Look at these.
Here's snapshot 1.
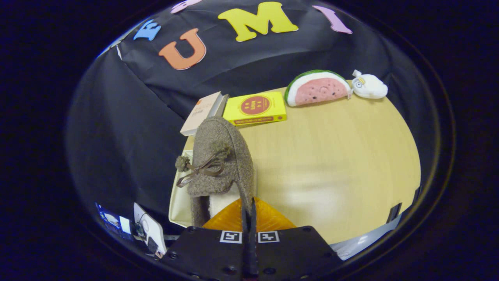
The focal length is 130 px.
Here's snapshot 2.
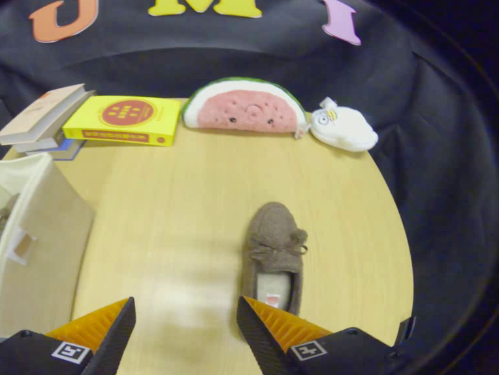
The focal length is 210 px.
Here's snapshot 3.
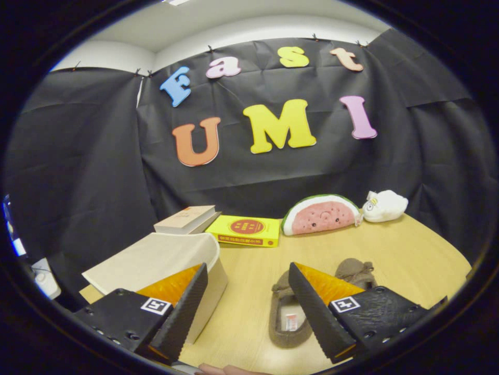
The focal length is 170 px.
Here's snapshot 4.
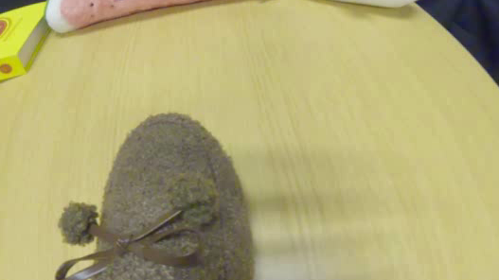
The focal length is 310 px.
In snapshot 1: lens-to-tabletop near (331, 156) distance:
33.5 centimetres
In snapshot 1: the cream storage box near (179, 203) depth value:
26.7 centimetres
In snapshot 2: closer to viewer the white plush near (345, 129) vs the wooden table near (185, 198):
The wooden table
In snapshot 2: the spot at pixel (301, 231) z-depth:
25.8 centimetres
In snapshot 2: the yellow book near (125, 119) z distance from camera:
39.2 centimetres
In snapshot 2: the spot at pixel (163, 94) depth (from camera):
66.0 centimetres
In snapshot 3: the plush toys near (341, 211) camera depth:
53.5 centimetres
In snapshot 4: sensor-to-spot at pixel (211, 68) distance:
28.6 centimetres
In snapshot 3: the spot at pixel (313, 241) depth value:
50.2 centimetres
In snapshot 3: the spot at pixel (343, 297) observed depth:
7.1 centimetres
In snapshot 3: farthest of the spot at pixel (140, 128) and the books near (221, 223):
The spot at pixel (140, 128)
